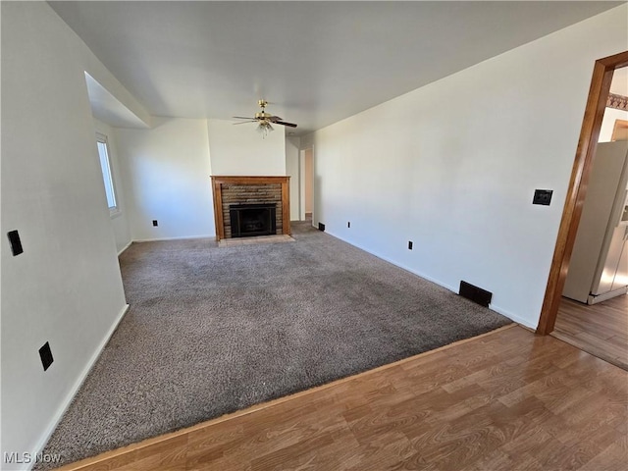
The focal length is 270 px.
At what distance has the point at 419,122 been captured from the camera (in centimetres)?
330

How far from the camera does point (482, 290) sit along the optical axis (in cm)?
270

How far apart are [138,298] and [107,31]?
7.74 feet

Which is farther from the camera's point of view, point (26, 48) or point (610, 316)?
point (610, 316)

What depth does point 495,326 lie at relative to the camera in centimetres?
235

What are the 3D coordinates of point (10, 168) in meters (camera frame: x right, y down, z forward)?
(-1.41, -0.31, 1.23)

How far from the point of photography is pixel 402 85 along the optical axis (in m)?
3.18

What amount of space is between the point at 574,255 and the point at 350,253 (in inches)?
107

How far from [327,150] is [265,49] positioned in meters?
3.63

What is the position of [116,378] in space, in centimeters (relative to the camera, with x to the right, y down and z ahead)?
(-129, 93, 174)

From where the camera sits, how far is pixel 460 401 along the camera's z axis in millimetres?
1564

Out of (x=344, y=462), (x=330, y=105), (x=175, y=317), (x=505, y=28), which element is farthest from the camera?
(x=330, y=105)

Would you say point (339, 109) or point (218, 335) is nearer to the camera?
point (218, 335)

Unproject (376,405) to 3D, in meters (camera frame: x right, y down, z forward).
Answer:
(0.36, 0.98, 1.54)

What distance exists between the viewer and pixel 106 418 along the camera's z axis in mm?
1447

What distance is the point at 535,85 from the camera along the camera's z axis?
215 centimetres

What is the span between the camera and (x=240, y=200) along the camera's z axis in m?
5.37

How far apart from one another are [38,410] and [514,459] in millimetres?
2287

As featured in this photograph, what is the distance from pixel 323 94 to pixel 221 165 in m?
2.62

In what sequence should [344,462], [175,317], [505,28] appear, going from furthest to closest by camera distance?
1. [175,317]
2. [505,28]
3. [344,462]

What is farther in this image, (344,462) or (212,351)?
(212,351)

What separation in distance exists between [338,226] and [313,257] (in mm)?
1541

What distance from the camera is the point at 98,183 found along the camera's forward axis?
220cm
